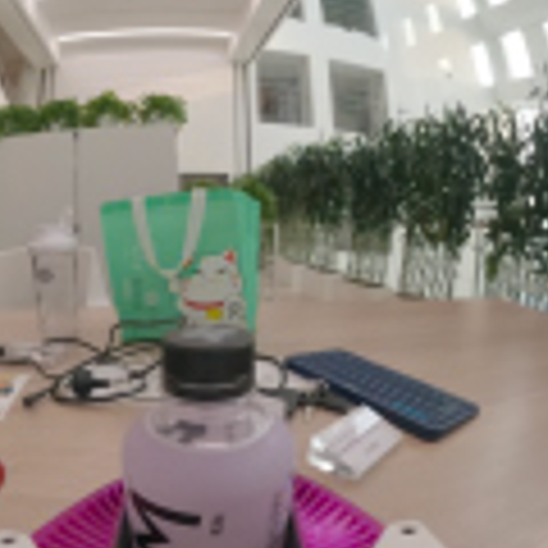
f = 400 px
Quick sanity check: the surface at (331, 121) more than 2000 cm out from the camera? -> no
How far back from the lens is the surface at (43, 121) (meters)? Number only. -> 2.653
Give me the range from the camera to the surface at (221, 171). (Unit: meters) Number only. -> 8.000
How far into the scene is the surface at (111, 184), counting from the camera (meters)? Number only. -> 2.792
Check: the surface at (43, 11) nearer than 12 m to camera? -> yes
